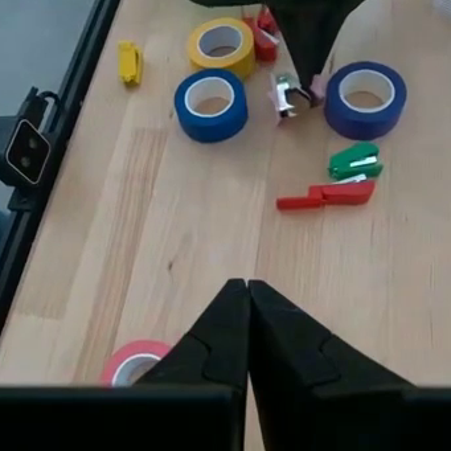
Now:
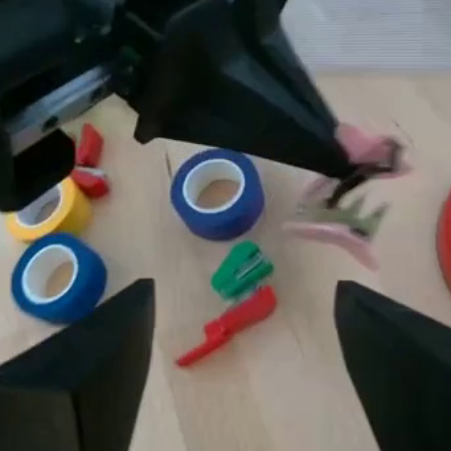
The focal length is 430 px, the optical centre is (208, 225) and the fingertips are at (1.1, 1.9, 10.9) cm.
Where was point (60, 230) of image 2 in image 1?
[230, 69]
